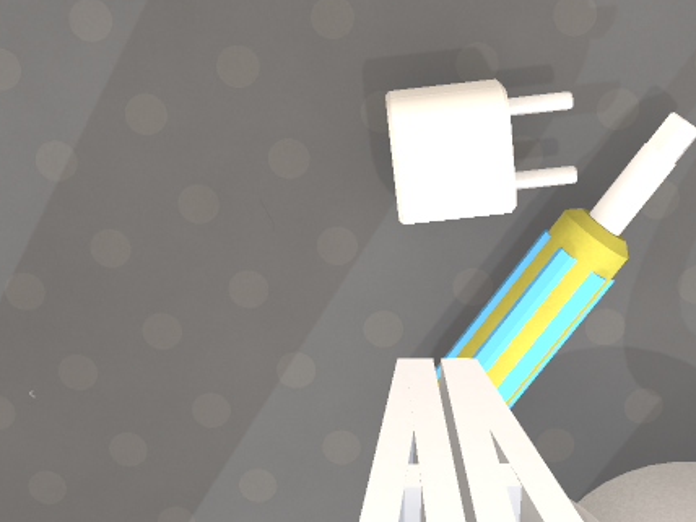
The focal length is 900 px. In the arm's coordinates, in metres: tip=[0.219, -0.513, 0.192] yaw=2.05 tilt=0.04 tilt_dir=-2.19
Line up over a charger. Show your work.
Charger: pixel (462, 150)
Spot straight below the gripper: (401, 160)
Error right in the picture ≈ 0.014 m
Error up in the picture ≈ 0.003 m
Picture right, in the arm's axes = (cos(yaw), sin(yaw)) = (cos(2.05), sin(2.05)) = (-0.461, 0.887)
Picture up, in the arm's axes = (-sin(yaw), cos(yaw)) = (-0.887, -0.461)
Move = error right * picture right + error up * picture up = 0.014 * (-0.461, 0.887) + 0.003 * (-0.887, -0.461) = (-0.009, 0.011) m
Target = tip + move = (0.219, -0.513) + (-0.009, 0.011) = (0.210, -0.502) m
Distance to move = sqrt((-0.009)^2 + 0.011^2) = 0.014 m
Lined up already (within 0.02 m)? 0.014 < 0.02, so yes
